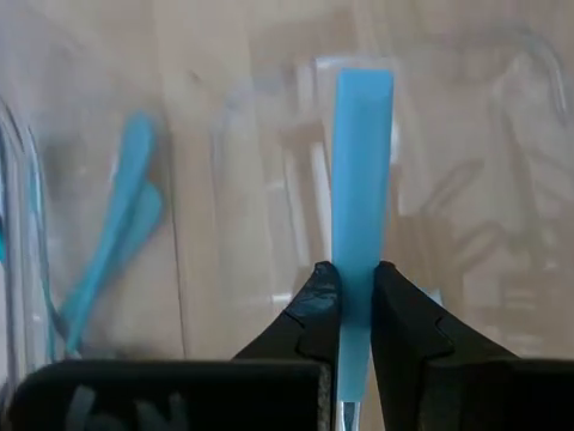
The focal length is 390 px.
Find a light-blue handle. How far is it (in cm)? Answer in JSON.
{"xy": [364, 89], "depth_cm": 9.1}
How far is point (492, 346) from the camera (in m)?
0.063
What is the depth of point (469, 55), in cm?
15.0
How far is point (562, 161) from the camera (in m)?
0.141
